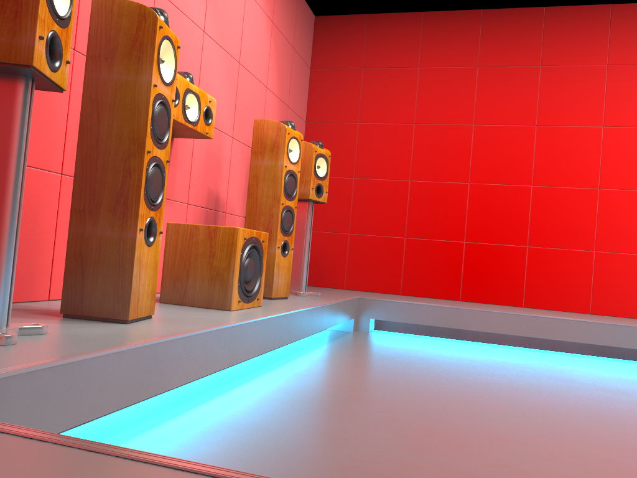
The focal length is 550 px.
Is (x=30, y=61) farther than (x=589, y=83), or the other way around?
(x=589, y=83)

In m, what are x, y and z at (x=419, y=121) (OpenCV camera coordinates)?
(0.88, -1.03, 4.81)

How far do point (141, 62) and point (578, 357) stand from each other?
10.7 feet

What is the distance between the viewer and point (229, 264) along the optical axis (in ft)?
7.75

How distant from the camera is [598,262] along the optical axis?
437 centimetres

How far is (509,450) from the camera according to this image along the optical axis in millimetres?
1593

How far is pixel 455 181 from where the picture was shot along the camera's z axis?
4.70 meters

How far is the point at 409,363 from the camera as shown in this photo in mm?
2878

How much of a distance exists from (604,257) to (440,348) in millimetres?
1779

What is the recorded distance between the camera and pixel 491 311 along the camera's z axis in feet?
12.5

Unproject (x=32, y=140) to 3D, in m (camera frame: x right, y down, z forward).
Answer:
(-1.05, -0.36, 2.03)

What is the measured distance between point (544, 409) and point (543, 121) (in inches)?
121

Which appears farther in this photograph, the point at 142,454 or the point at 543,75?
the point at 543,75

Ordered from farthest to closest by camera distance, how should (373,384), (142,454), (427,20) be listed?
1. (427,20)
2. (373,384)
3. (142,454)

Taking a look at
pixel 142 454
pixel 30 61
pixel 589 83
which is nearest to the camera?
pixel 142 454

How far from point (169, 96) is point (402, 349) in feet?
6.96

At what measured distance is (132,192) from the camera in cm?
174

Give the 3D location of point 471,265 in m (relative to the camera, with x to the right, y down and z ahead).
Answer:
(1.29, 0.22, 4.62)

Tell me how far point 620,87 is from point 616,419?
326 centimetres

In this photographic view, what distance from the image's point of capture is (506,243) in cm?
456

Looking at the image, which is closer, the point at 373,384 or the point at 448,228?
the point at 373,384

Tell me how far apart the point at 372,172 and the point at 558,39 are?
1.87 meters

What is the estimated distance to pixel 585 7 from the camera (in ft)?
14.8
